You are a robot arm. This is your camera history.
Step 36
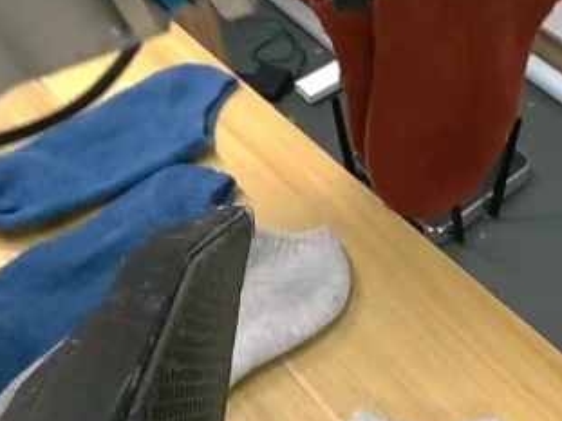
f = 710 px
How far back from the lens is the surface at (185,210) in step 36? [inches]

Approx. 17.5 in.

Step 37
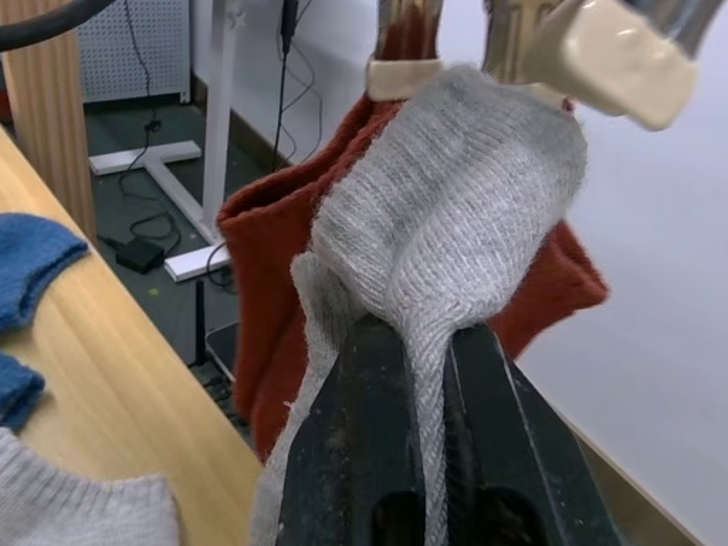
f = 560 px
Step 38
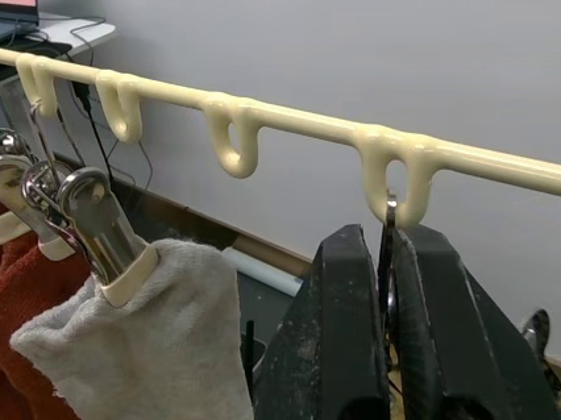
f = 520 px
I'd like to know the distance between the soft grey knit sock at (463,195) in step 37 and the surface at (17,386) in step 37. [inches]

Approx. 9.3 in.

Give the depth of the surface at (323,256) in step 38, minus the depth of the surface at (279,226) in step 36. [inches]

-13.9 in.

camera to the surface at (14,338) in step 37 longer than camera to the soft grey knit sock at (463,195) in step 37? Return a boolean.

True

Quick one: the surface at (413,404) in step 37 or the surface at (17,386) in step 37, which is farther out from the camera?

The surface at (17,386) in step 37.

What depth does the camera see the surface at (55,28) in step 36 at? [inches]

Approx. 9.6 in.

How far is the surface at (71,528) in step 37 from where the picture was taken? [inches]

Approx. 8.5 in.

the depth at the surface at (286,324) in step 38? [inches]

Approx. 3.0 in.

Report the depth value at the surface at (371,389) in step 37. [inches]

Approx. 2.6 in.

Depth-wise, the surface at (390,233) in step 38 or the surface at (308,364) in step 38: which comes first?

The surface at (308,364) in step 38.

